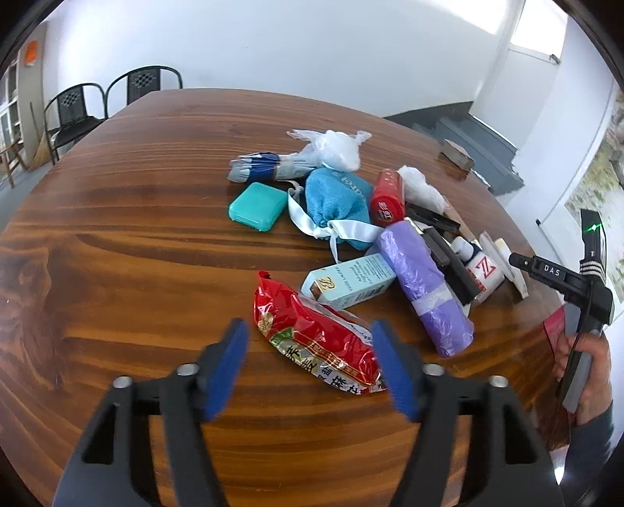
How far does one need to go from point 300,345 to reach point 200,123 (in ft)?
1.266

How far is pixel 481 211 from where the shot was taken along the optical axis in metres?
0.386

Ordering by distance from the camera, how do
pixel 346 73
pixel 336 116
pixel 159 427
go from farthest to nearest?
pixel 346 73
pixel 336 116
pixel 159 427

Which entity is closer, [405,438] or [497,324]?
[405,438]

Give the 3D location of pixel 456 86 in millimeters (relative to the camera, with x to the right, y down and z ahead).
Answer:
(1240, -1458, 1310)

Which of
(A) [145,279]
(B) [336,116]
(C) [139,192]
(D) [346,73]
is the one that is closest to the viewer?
(A) [145,279]

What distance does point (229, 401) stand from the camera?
11.2cm

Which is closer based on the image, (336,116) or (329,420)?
(329,420)

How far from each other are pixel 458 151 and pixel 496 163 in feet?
3.179

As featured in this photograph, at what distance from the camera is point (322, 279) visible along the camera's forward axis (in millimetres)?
152

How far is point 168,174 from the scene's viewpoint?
0.223 m

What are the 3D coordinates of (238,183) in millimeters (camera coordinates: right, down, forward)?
(-73, -81, 236)

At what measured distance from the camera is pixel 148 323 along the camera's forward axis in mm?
126

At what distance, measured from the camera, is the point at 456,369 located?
15.6 centimetres

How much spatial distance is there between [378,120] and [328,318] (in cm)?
68.1

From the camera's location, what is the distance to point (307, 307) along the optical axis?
0.127 metres

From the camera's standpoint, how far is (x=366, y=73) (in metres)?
1.331

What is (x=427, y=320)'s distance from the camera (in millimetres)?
155

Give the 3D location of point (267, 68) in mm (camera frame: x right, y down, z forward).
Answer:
(-284, -1368, 1284)

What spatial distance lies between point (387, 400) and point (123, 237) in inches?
9.35

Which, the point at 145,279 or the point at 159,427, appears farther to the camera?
the point at 145,279

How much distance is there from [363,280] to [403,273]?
3.3 cm

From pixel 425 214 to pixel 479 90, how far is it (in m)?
2.248
